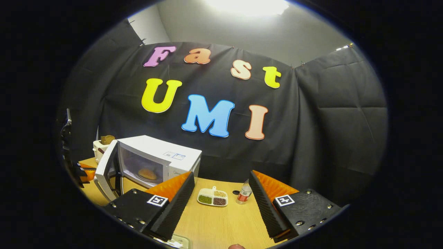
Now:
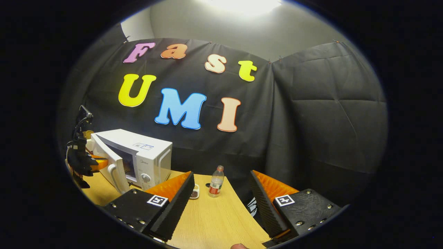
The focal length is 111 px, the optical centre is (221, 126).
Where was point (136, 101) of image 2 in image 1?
[162, 107]
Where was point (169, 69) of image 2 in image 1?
[194, 74]
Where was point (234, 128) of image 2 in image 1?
[262, 136]
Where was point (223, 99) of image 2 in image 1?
[250, 107]
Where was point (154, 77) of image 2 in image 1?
[180, 83]
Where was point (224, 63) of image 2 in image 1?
[249, 69]
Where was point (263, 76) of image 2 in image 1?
[287, 83]
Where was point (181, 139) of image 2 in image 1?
[209, 147]
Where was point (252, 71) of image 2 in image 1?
[276, 77]
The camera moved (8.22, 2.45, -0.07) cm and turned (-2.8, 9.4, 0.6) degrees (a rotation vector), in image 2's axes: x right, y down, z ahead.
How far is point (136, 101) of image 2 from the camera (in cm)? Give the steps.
Match in image 1: (162, 107)
Lens distortion: too large to triangulate
Depth ≈ 67.7 cm
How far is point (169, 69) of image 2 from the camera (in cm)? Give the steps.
Match in image 1: (194, 74)
Lens distortion: too large to triangulate
Depth ≈ 74.1 cm
